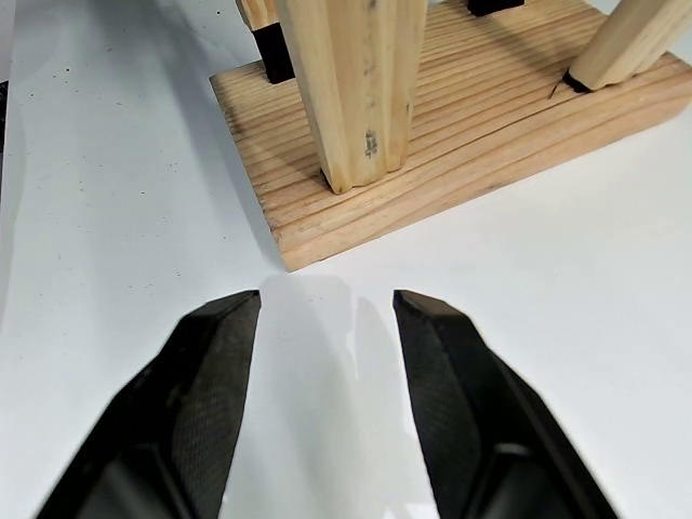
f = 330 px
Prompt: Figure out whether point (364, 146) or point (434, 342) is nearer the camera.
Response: point (434, 342)

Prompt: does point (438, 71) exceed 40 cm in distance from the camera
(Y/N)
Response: N

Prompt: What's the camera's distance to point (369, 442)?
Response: around 12.1 cm

